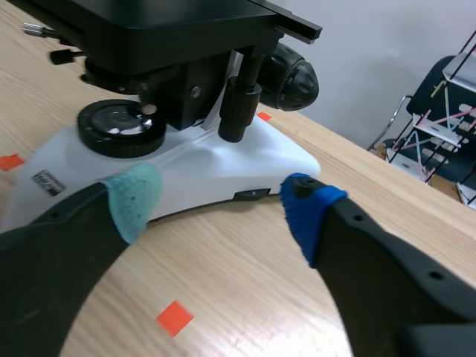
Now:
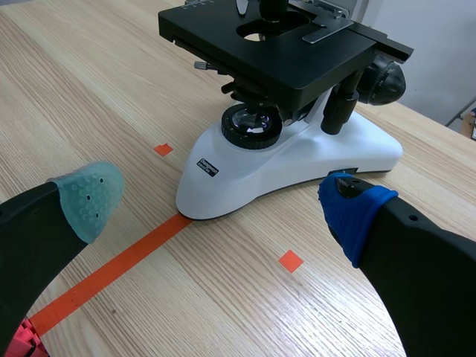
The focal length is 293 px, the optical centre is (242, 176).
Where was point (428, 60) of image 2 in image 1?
[345, 95]
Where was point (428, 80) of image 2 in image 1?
[346, 113]
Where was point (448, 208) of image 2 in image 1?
hidden
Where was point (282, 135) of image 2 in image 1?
[167, 142]
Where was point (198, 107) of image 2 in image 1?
[77, 112]
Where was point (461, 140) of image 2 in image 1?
[379, 162]
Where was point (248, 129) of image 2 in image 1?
[114, 130]
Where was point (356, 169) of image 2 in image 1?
[269, 191]
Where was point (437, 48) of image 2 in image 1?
[351, 84]
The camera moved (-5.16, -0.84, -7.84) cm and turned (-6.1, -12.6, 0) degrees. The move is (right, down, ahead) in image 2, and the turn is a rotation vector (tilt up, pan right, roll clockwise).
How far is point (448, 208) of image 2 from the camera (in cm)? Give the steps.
Match in image 1: hidden, so can't triangulate
Depth by eye: about 37.9 cm
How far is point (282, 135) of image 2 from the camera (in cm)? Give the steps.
Match in image 1: (167, 142)
Lens distortion: small
With the camera's turn undone = (167, 142) rotated by (6.1, 12.6, 0) degrees = (232, 111)
Parallax in x = 232 - 282 = -50 px
Pixels from centre = 232 - 242 = -10 px
Depth = (focal length * move right - pixels from centre * move ahead) / parallax = (293 * (-5.16) - (-10) * (-7.84)) / (-50) = (-1511.88 - 78.4) / (-50) = -1590.28 / (-50) = 31.8 cm
